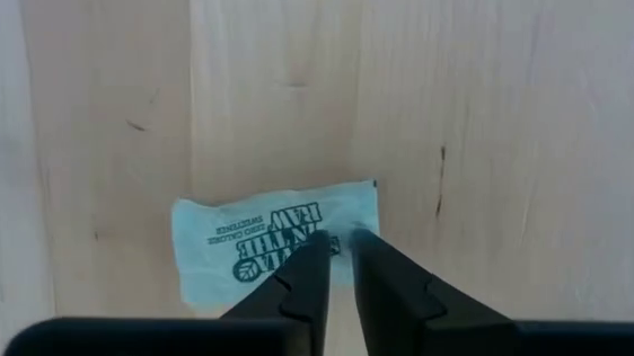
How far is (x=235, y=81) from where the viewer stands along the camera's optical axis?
0.103 meters

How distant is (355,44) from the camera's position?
0.099 metres

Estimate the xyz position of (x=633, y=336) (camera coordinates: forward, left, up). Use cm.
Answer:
(3.4, -2.9, -1.5)

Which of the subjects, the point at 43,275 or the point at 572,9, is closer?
the point at 572,9

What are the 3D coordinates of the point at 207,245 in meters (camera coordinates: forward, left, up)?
(0.108, 0.033, -0.020)

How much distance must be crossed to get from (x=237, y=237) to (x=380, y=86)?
0.195 ft

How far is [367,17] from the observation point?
98 mm

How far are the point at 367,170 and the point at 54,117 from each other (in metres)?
0.094

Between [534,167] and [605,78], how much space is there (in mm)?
28

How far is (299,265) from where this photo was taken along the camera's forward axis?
0.261ft

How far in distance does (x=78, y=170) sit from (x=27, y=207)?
0.074 ft

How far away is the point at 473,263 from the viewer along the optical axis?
0.357ft

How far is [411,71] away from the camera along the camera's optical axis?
0.327ft

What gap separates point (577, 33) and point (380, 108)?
0.053 metres

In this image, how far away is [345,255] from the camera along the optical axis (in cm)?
8.6

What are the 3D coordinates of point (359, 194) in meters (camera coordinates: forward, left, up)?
(0.105, -0.012, -0.005)

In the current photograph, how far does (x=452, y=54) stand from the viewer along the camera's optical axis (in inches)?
3.87

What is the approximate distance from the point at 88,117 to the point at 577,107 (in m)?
0.138

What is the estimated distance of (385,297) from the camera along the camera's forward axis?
0.072m
